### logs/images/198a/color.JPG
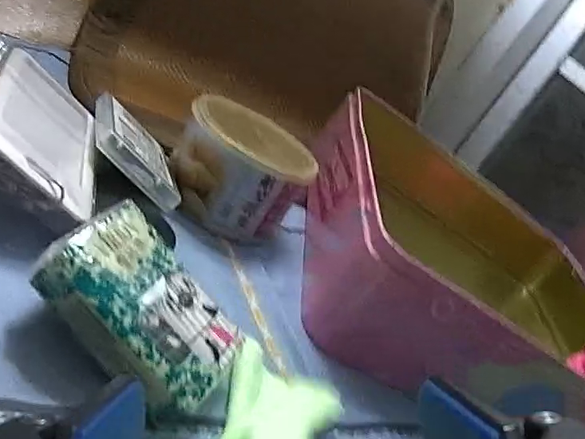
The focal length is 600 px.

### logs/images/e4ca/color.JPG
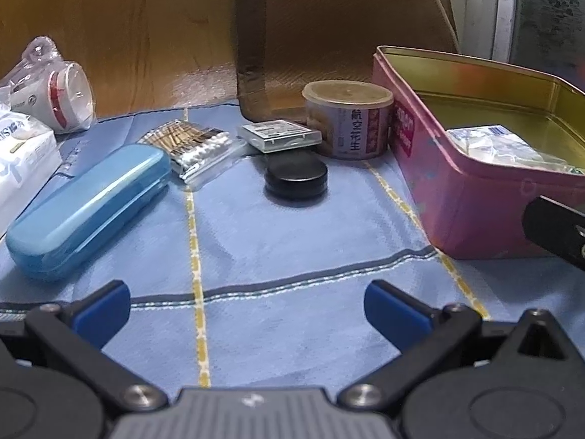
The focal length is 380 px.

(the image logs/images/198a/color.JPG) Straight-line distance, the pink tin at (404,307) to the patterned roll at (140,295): 14.2cm.
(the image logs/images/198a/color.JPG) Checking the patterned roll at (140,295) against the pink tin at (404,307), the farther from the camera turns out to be the pink tin.
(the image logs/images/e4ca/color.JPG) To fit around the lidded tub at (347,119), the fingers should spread 7.5cm.
